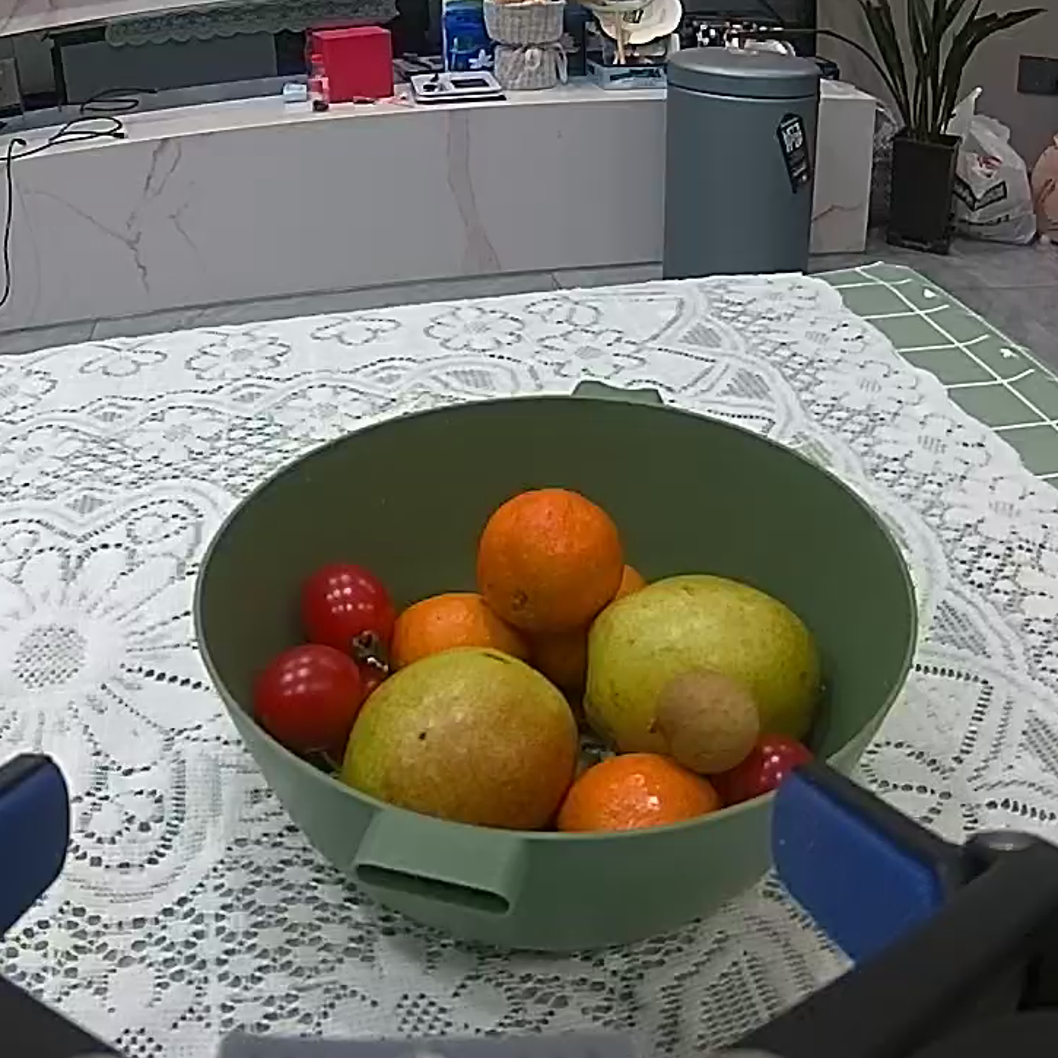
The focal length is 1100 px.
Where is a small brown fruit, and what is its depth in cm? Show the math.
Pixel: (707, 718)
Edge pixels: (685, 768), (726, 675)
Apparent span = √((726 - 685)² + (768 - 675)²) = 102 px
Actual span ≈ 2.6 cm
Distance from the camera = focal length · actual span / apparent span = 1100 · 2.6 / 102 = 28.0 cm
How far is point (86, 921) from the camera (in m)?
0.295
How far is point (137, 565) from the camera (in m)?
0.455
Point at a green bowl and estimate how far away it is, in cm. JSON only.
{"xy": [673, 893], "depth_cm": 23.8}
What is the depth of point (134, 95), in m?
1.920
